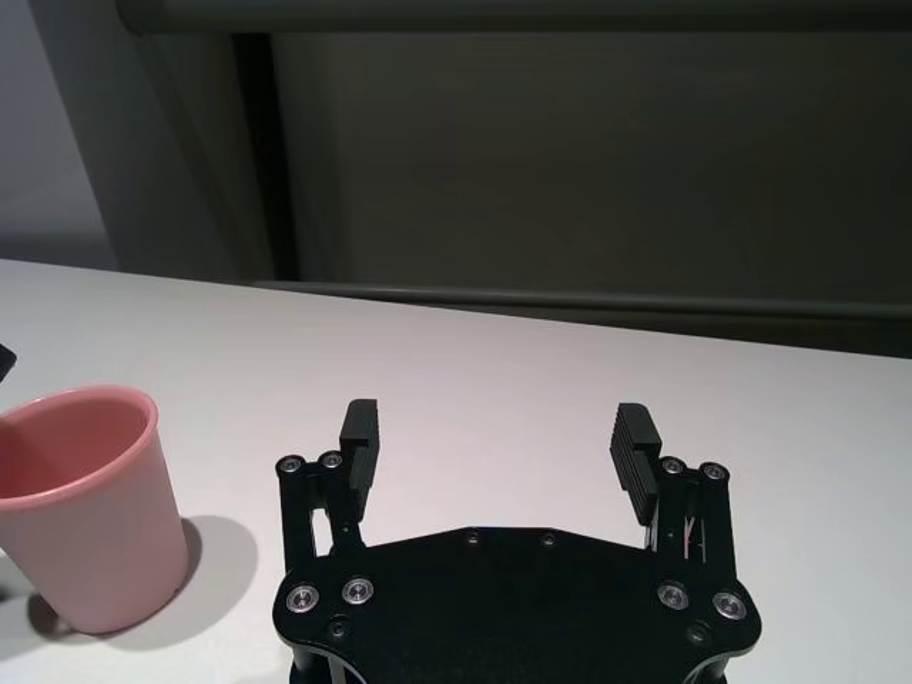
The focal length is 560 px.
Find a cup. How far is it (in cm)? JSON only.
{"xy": [86, 515], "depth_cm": 19.3}
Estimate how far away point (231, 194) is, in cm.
86.6
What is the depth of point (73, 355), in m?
0.416
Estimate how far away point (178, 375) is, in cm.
39.3
